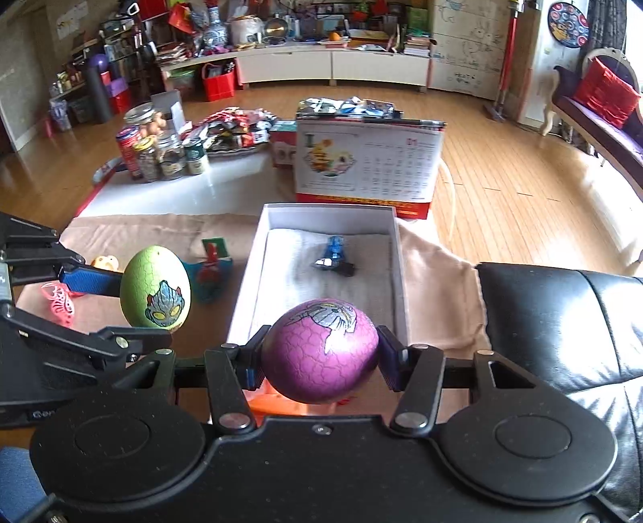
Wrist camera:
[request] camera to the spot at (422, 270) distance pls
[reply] About 48 cm.
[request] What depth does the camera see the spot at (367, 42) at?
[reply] About 176 cm.
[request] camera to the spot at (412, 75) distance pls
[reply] 181 cm.
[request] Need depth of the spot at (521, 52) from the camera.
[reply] 137 cm, roughly.
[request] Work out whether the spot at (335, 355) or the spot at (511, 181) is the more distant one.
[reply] That's the spot at (511, 181).
